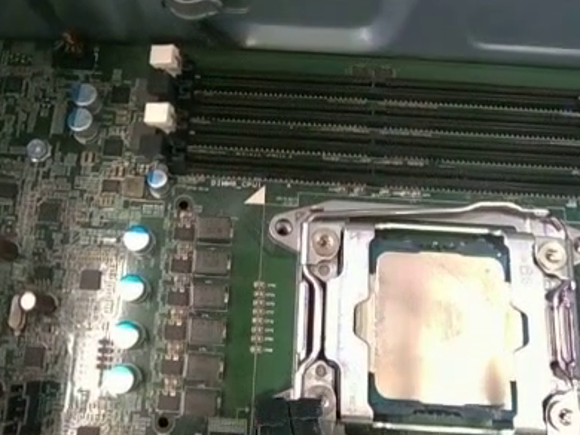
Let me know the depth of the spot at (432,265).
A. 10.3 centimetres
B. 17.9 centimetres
B
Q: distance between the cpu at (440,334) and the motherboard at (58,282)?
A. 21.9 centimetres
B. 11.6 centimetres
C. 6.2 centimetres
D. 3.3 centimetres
B
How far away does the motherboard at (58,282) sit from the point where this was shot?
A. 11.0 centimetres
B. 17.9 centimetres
B
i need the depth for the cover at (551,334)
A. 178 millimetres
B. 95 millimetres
A
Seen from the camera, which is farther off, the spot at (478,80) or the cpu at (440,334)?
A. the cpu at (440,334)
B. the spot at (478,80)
B
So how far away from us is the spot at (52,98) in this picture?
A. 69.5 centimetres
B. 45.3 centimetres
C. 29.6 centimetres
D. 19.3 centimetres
D
